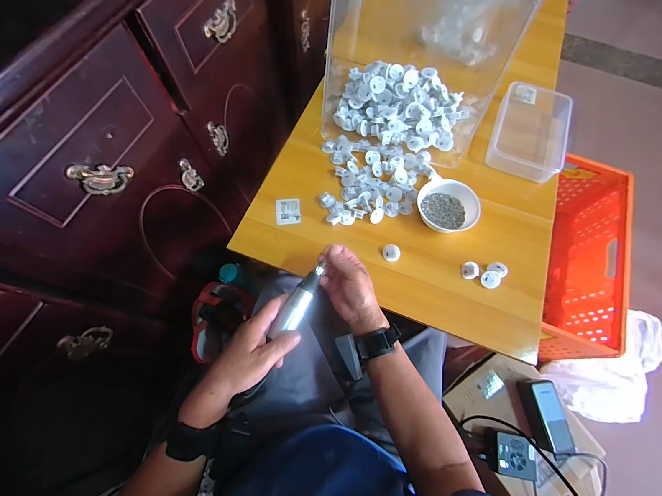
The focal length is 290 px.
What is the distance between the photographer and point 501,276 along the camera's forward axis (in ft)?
1.737

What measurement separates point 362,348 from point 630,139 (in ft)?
5.773

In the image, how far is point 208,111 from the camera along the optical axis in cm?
56.8

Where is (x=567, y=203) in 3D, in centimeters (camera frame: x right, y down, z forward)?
(83.3, -15.7, 102.9)

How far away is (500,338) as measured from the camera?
517 mm

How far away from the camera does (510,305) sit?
533 mm

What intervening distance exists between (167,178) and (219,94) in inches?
7.82

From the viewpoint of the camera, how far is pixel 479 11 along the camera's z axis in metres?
0.768

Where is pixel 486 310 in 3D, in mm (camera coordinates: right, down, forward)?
(286, 116, 532)

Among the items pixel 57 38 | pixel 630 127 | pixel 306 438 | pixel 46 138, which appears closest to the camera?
pixel 57 38

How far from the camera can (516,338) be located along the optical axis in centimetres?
51.1

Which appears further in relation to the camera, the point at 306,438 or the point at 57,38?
the point at 306,438

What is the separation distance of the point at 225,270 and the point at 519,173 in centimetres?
78.2

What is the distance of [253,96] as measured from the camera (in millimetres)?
703

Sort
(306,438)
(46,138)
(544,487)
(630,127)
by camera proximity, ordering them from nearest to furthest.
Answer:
(46,138), (306,438), (544,487), (630,127)

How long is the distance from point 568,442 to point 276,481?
0.582 metres

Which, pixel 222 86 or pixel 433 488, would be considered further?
pixel 222 86

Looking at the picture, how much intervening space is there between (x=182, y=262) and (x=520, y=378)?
0.825m

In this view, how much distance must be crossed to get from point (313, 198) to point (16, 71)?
0.433 metres

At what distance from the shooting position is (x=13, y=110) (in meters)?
0.286

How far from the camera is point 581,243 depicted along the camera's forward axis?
36.86 inches

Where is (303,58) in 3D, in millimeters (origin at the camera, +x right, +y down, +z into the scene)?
(-71, -484, 745)
